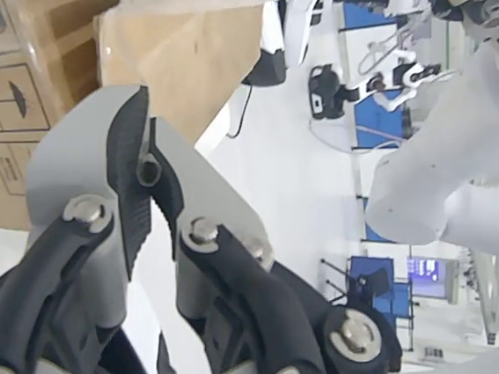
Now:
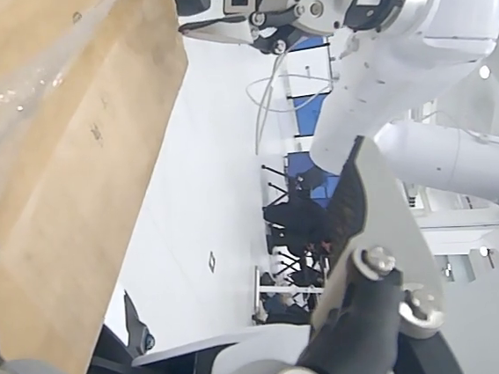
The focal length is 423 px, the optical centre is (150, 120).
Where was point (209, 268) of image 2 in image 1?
hidden
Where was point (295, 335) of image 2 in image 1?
hidden
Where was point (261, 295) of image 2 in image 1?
out of view
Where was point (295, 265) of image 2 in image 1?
out of view
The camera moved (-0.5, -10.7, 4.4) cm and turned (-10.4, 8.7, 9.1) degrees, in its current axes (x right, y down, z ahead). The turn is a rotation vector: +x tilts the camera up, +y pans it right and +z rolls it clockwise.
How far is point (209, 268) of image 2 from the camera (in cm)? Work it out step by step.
Same point in image 1: hidden, so can't triangulate
Estimated depth ~ 294.2 cm
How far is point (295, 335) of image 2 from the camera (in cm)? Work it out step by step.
Same point in image 1: hidden, so can't triangulate
Estimated depth ~ 58.0 cm
